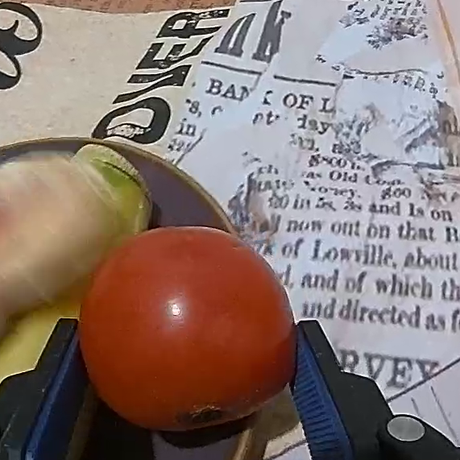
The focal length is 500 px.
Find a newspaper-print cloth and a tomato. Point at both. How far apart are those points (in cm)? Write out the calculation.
Newspaper-print cloth: pixel (407, 73), depth ≈ 21.4 cm
Tomato: pixel (188, 339), depth ≈ 9.7 cm
Difference in the image plane ≈ 13.9 cm
Depth difference = 21.4 - 9.7 = 11.7 cm
Distance = sqrt(difference in the image plane^2 + depth difference^2) = sqrt(13.9^2 + 11.7^2) = 18.2 cm
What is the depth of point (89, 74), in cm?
28.3
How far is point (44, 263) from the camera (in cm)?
12.4
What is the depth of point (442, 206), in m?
0.17
